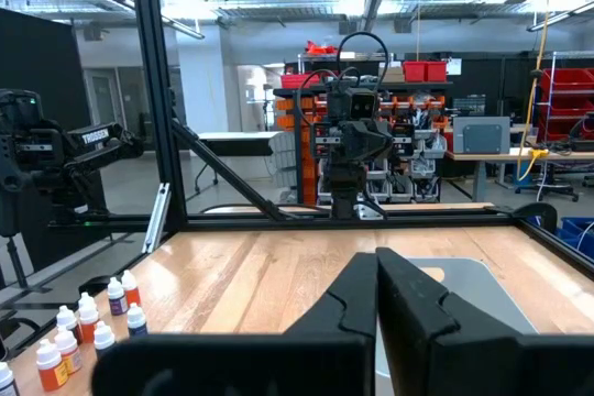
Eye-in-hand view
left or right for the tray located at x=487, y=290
The answer is right.

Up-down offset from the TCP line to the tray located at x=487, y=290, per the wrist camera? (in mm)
Go 157 millimetres down.

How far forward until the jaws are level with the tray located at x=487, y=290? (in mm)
Roughly 210 millimetres.

